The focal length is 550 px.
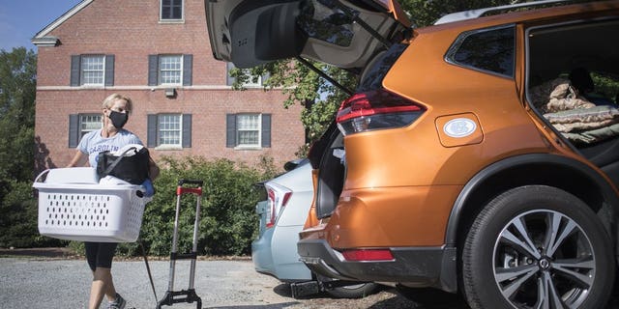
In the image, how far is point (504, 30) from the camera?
322 cm

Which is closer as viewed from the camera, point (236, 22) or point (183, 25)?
point (236, 22)

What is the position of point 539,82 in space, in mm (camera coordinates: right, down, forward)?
(1874, -588, 4523)

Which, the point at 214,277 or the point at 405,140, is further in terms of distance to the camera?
the point at 214,277

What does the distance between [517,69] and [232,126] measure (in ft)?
81.3

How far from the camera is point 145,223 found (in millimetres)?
12352

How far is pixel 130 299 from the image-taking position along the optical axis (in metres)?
6.10

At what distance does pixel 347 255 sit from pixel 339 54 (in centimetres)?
167

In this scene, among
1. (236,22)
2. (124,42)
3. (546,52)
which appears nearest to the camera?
(236,22)

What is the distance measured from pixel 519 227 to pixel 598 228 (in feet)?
1.37

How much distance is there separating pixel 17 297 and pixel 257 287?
277 centimetres

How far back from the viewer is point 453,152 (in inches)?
112

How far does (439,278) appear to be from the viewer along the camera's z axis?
2.84m

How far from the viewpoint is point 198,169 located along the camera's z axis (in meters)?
13.4

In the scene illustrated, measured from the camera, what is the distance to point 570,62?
477cm

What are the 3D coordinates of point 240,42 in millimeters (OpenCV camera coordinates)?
(-453, -732, 3635)

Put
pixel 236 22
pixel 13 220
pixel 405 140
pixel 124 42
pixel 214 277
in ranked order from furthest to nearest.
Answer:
pixel 124 42 → pixel 13 220 → pixel 214 277 → pixel 236 22 → pixel 405 140

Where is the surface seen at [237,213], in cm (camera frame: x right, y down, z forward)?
(-167, 138, 1288)

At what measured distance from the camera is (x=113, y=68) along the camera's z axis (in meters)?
28.0

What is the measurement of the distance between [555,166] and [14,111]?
57082 millimetres

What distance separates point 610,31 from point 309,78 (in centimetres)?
1141

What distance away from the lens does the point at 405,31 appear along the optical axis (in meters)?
3.26

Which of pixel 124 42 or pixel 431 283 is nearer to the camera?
pixel 431 283
